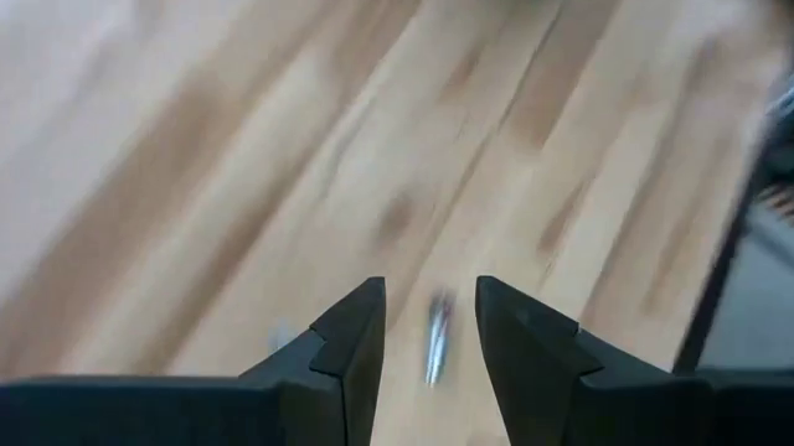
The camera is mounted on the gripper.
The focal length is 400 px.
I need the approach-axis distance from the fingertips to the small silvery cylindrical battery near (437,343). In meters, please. 0.124 m
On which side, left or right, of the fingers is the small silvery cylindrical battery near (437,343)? right
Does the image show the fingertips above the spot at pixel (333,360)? yes
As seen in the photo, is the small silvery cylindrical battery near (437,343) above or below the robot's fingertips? below
